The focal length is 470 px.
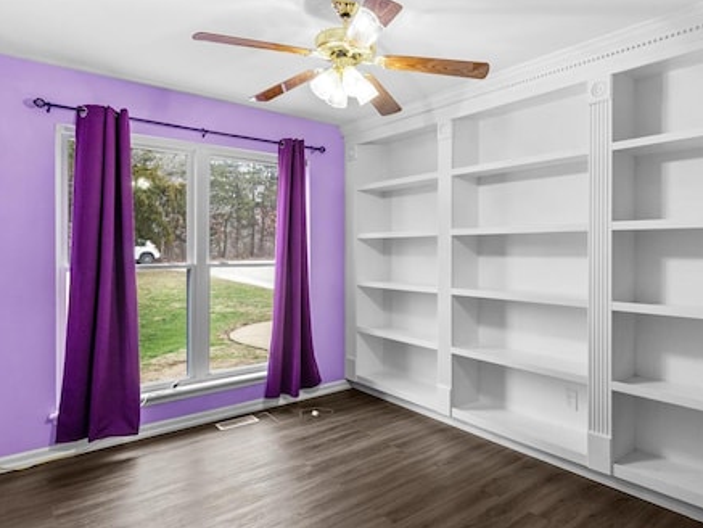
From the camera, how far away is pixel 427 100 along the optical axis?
12.2 feet

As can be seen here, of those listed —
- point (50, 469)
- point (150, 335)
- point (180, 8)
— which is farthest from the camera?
point (150, 335)

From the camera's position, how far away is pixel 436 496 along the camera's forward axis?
8.68 feet

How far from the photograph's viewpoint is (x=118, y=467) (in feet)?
10.2

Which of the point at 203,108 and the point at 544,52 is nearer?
the point at 544,52

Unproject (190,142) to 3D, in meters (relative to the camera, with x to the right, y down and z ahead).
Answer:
(-1.25, -0.96, 3.77)

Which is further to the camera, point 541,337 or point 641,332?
point 541,337

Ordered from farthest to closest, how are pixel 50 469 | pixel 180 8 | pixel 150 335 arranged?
pixel 150 335 > pixel 50 469 > pixel 180 8

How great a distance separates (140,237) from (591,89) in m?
3.25

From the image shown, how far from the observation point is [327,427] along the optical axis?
3689 millimetres

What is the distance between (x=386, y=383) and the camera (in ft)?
14.0

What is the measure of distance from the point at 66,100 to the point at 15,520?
8.16 ft

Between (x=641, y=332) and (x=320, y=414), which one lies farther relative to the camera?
(x=320, y=414)

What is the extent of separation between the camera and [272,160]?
13.8ft

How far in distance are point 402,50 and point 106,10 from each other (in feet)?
5.21

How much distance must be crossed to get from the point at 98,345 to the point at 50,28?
190 centimetres

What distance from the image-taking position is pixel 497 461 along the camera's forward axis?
9.99ft

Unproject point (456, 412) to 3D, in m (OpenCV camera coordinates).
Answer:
(0.81, 1.14, 3.60)

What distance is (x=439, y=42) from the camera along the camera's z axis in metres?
2.69

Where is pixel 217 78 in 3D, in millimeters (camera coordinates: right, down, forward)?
(-932, -1315, 3374)

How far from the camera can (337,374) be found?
465cm

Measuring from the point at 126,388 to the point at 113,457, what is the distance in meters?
0.44

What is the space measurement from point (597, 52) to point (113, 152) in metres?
3.11
